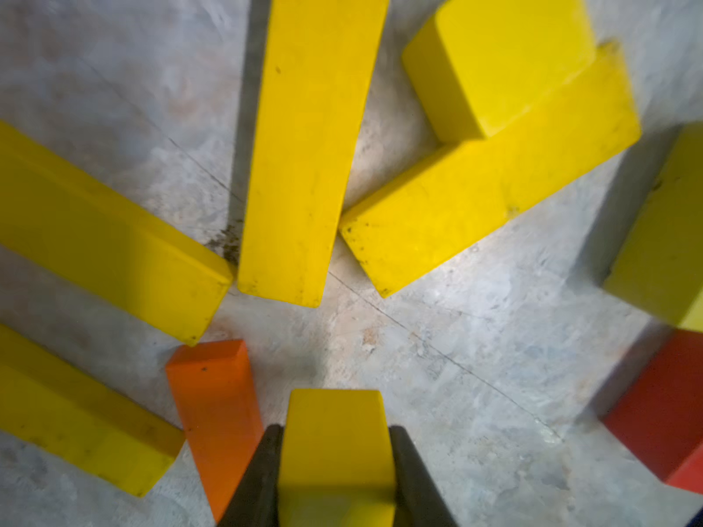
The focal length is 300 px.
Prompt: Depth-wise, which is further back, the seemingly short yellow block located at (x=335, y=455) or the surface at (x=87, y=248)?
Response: The surface at (x=87, y=248)

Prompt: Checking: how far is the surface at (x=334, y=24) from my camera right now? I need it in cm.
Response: 7.8 cm

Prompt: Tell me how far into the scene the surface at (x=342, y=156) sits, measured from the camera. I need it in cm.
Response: 8.8 cm

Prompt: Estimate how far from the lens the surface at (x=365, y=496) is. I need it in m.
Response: 0.065 m

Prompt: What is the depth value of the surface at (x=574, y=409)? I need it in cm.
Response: 14.8 cm

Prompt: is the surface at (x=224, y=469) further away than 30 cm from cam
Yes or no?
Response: No

